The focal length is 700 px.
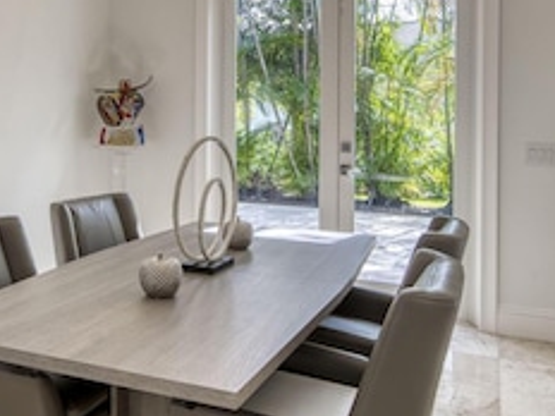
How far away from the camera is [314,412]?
1893 millimetres

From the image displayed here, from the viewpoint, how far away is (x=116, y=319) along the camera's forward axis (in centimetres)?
187

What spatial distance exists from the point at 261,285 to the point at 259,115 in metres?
2.54

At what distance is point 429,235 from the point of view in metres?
2.39

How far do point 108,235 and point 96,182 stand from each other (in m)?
1.95

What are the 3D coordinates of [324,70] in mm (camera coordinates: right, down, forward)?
(270, -878, 4455)

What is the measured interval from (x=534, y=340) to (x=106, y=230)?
2474 millimetres

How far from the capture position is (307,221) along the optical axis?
467cm

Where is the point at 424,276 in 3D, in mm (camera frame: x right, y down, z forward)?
(327, 147, 1782)

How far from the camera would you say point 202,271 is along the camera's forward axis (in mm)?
2409

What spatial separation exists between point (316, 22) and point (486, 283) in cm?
181

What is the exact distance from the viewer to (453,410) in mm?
3234

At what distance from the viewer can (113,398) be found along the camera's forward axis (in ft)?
6.68

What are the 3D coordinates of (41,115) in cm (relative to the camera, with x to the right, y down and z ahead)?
(-146, -57, 412)

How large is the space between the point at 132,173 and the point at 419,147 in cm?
188

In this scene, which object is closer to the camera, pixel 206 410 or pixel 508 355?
pixel 206 410

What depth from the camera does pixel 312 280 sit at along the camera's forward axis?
93.0 inches

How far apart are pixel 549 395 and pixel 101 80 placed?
3.13 metres

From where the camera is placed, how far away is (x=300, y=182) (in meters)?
4.65

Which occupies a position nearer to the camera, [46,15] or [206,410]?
[206,410]
